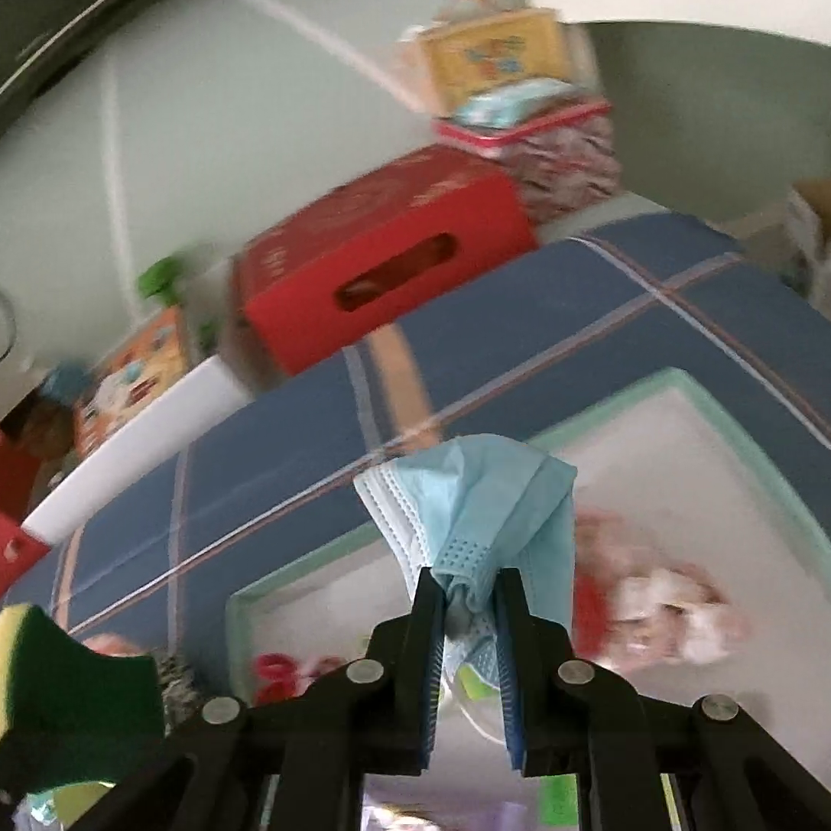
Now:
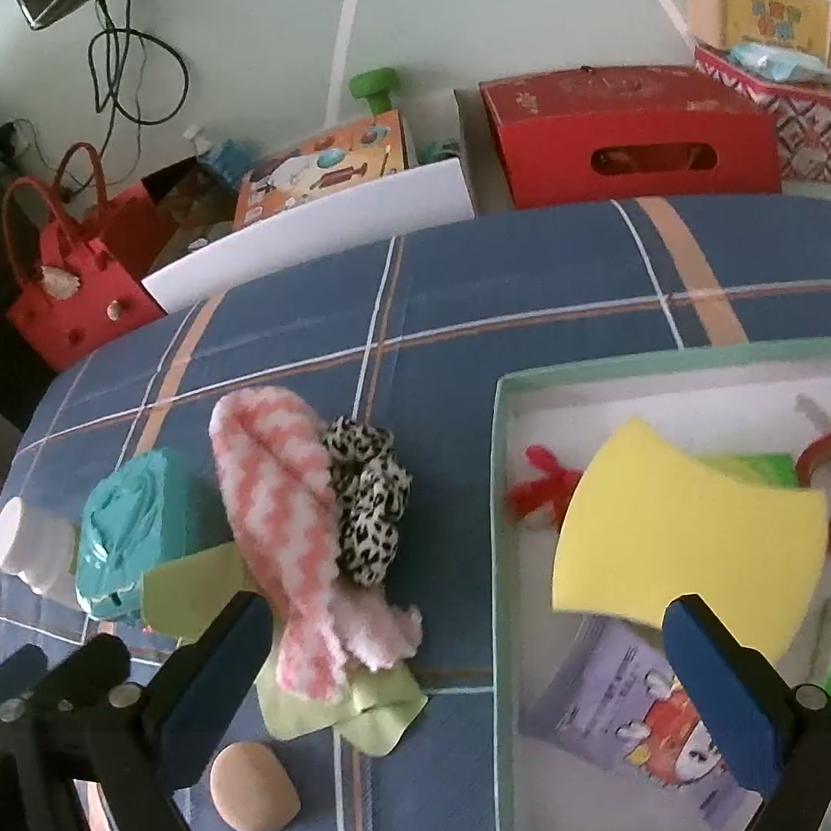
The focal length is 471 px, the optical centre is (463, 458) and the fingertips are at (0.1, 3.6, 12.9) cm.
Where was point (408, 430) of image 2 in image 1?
[205, 642]
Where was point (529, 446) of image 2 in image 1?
[260, 655]
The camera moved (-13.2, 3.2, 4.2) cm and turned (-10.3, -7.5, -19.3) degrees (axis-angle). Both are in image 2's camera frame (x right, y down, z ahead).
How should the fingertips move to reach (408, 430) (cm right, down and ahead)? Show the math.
Same point in image 1: (205, 642)
Lens distortion: too large to triangulate
Estimated depth ≈ 26.4 cm
Right of the camera = (x − centre x) × depth / focal length = (408 − 463) × 26.4 / 471 = -3.1 cm
Down from the camera = (y − centre y) × depth / focal length = (430 − 458) × 26.4 / 471 = -1.6 cm
From the fingertips = (right, down, depth) − fingertips = (-3.1, -1.6, 26.4) − (0.1, 3.6, 12.9) = (-3.2, -5.2, 13.5) cm
Would the fingertips close on that exact spot? no
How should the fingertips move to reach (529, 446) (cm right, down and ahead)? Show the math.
Same point in image 1: (260, 655)
Lens distortion: too large to triangulate
Estimated depth ≈ 21.4 cm
Right of the camera = (x − centre x) × depth / focal length = (529 − 463) × 21.4 / 471 = 3.0 cm
Down from the camera = (y − centre y) × depth / focal length = (446 − 458) × 21.4 / 471 = -0.5 cm
From the fingertips = (right, down, depth) − fingertips = (3.0, -0.5, 21.4) − (0.1, 3.6, 12.9) = (2.9, -4.1, 8.5) cm
Would the fingertips close on that exact spot? no
